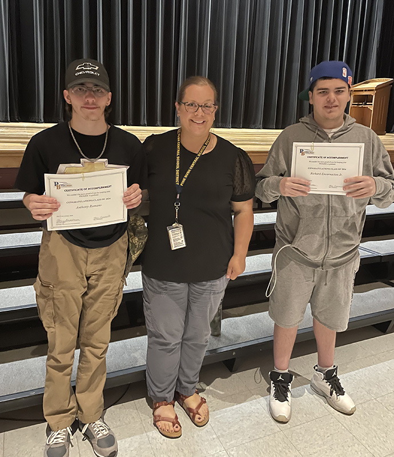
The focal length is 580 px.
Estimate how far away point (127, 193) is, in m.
2.131
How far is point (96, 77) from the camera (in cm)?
204.3
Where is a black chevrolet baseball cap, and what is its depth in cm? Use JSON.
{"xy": [87, 73], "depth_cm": 203.1}
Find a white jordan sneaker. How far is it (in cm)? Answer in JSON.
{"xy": [332, 390], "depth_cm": 272.7}
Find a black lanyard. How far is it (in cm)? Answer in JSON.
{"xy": [187, 173], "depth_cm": 225.3}
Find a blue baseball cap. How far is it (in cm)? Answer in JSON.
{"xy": [329, 72], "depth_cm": 231.1}
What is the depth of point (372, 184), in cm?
230.7
